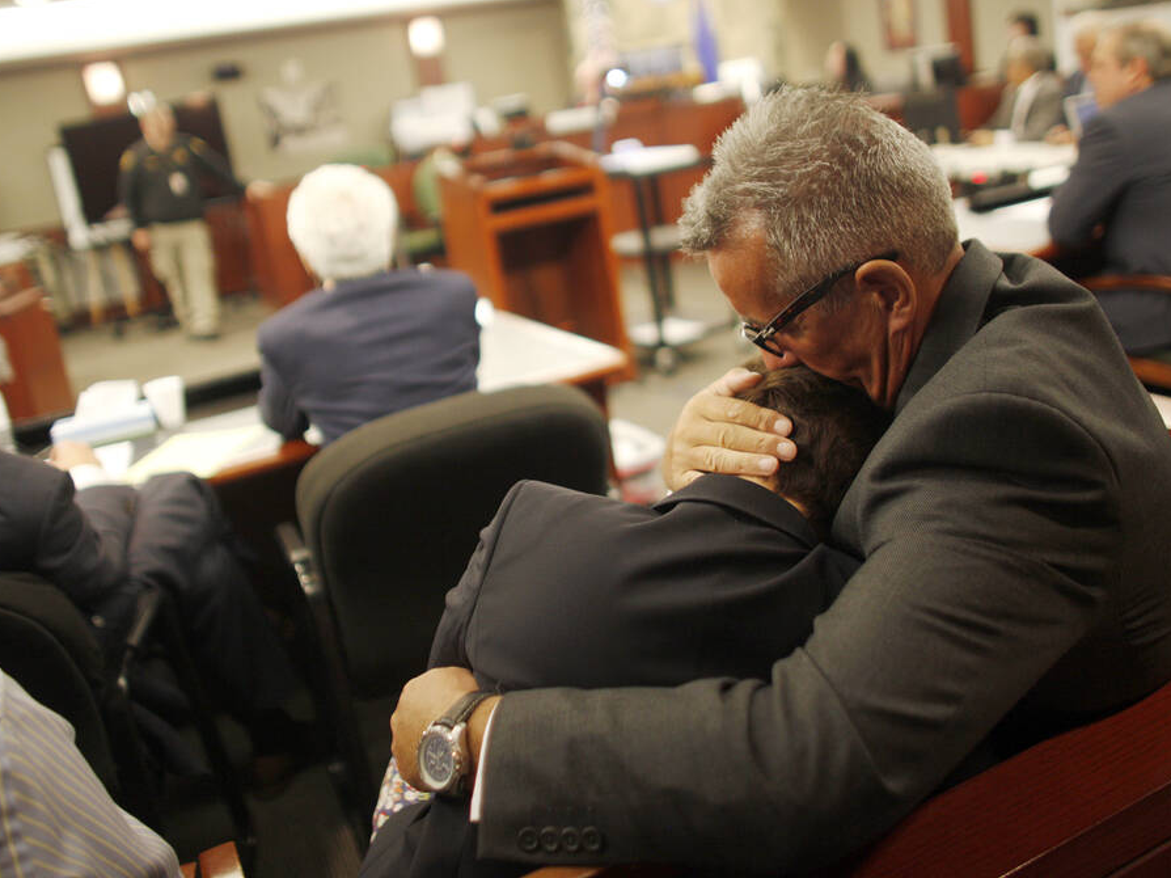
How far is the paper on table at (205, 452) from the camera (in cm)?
228.3
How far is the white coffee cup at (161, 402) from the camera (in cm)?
246.7
